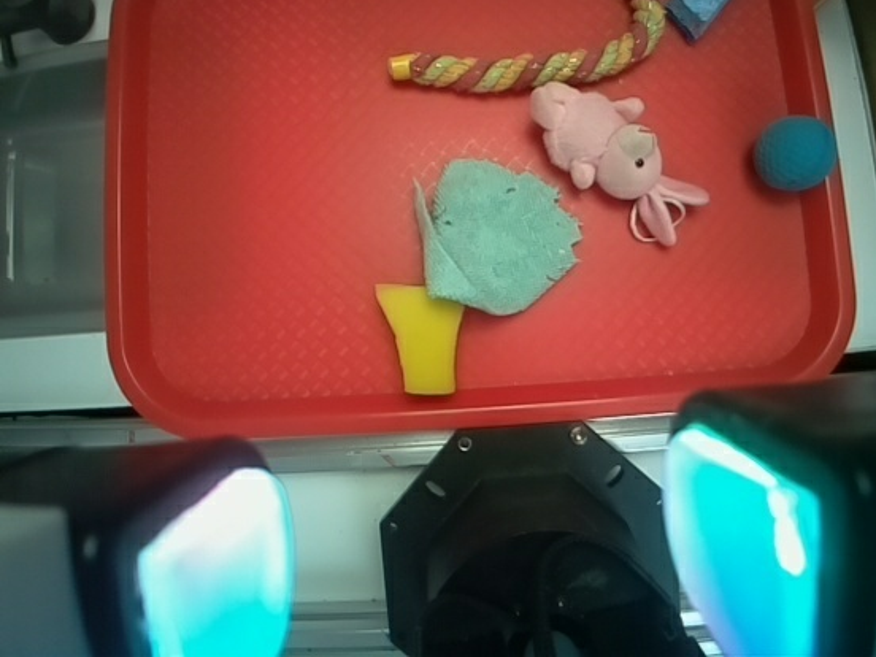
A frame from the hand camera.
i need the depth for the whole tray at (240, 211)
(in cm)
That's 28.6cm.

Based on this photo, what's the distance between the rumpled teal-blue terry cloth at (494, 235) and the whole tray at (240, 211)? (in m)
About 0.141m apart.

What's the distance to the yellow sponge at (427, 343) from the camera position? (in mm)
It's 259mm away.

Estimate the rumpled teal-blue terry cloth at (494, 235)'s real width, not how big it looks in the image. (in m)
About 0.088m, judging by the image.

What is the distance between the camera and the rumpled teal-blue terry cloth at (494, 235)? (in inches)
10.8in, roughly.

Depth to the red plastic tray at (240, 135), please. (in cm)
28.9cm.

